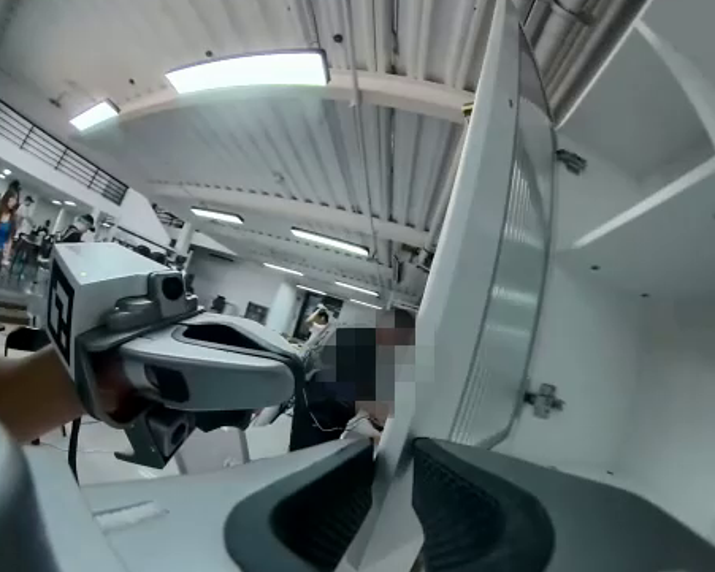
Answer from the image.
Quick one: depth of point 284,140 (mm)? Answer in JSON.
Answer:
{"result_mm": 2325}
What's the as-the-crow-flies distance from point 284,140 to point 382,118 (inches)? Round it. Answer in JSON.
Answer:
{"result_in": 44}
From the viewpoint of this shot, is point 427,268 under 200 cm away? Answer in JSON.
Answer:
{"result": false}
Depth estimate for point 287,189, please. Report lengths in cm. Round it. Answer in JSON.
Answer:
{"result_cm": 330}
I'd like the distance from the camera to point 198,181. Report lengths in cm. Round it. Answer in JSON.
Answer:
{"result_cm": 373}
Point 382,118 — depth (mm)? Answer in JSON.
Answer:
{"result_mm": 1715}
